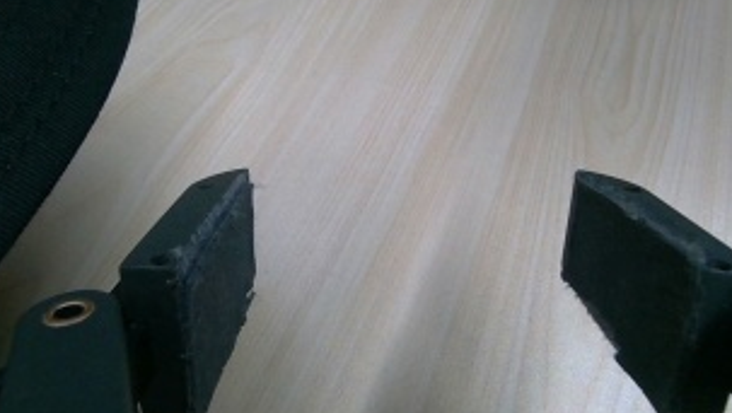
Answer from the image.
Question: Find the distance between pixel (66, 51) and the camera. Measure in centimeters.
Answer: 9.4 centimeters

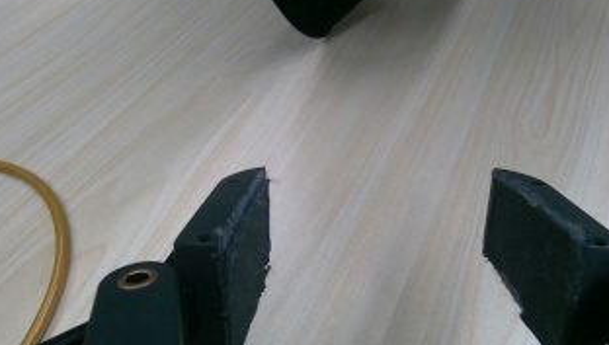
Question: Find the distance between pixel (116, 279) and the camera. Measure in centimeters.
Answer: 7.0 centimeters

